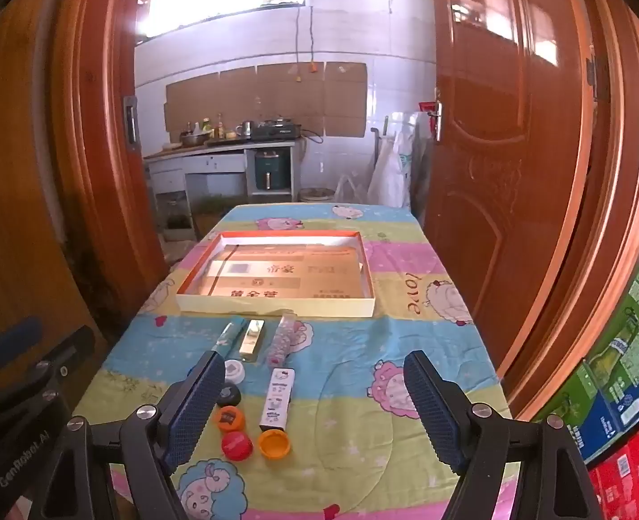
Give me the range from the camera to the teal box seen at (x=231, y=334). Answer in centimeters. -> 34.6
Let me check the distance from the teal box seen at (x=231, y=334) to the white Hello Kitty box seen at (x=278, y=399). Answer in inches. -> 4.9
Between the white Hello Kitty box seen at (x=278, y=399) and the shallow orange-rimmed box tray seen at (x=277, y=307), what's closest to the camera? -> white Hello Kitty box
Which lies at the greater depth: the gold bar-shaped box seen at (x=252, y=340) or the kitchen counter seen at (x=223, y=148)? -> kitchen counter
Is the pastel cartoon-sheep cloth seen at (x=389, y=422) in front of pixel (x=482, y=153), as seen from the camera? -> yes
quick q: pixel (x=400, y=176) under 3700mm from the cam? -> yes
